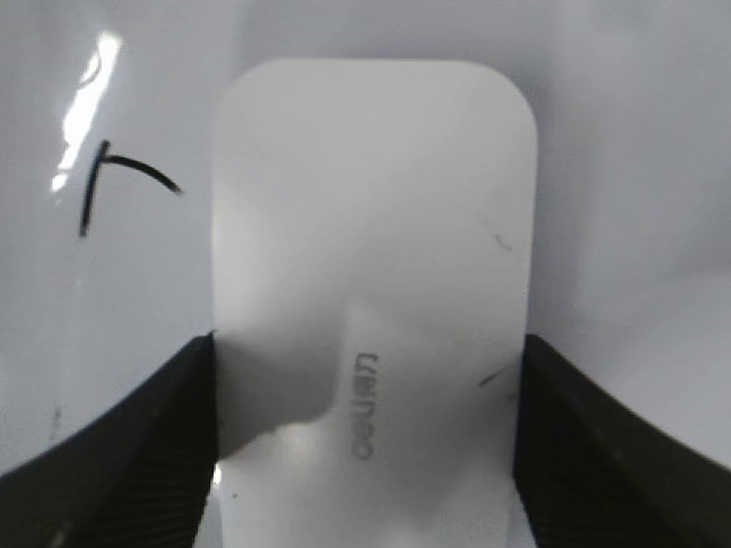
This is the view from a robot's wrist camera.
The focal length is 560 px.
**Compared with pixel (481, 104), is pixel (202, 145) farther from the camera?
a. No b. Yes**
b.

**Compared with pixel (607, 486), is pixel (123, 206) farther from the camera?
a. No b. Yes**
b.

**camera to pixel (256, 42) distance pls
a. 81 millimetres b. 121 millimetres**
b.

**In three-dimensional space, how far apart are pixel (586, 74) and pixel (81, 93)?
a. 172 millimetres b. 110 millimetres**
b.

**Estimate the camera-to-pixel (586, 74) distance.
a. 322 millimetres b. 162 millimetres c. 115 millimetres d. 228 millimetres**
c.

